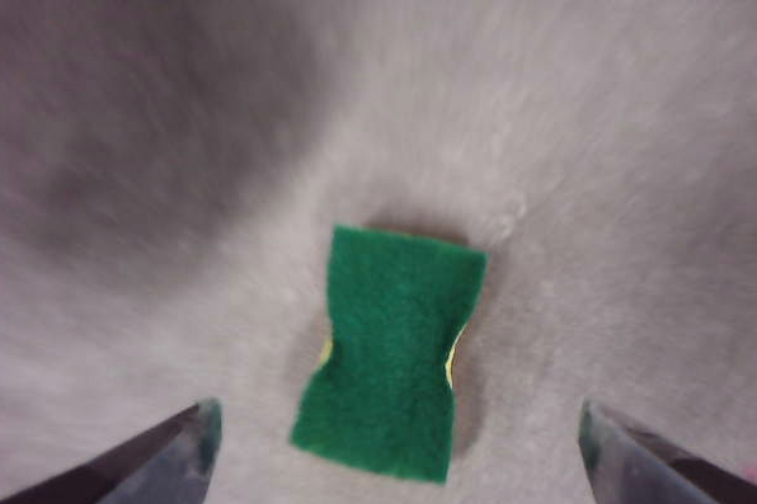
gripper pushed 22 cm where it points... still short of the sponge at (375, 413)? Return a boolean.
false
how much left or right till im lined up with the sponge at (375, 413)
In centimeters, please.
left: 1.1 cm
